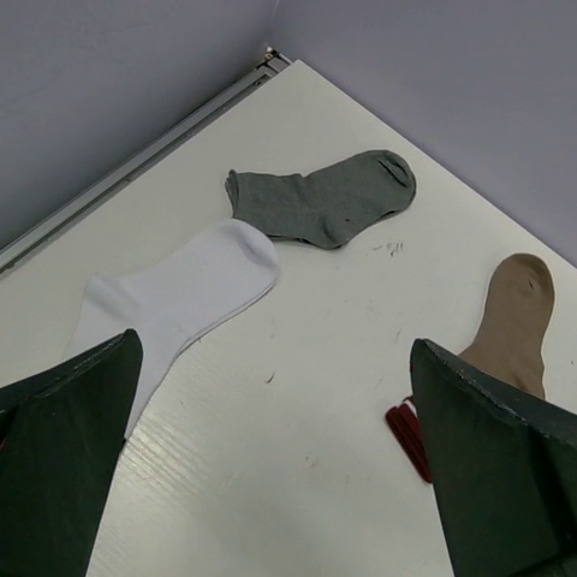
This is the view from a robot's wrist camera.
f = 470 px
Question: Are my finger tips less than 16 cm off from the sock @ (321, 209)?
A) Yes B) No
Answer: B

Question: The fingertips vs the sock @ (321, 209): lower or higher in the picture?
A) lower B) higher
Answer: A

